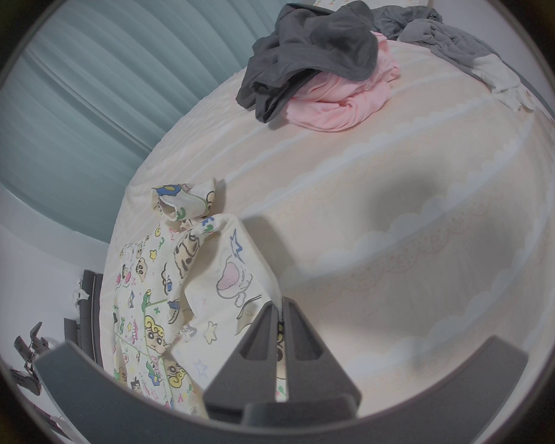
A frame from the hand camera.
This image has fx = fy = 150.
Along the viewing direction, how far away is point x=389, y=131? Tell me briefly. Close to 0.118 m.
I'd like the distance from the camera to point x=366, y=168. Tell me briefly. Maybe 0.117 m.
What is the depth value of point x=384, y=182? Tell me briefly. Depth: 0.106 m.
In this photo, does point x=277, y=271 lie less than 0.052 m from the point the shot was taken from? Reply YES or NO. NO
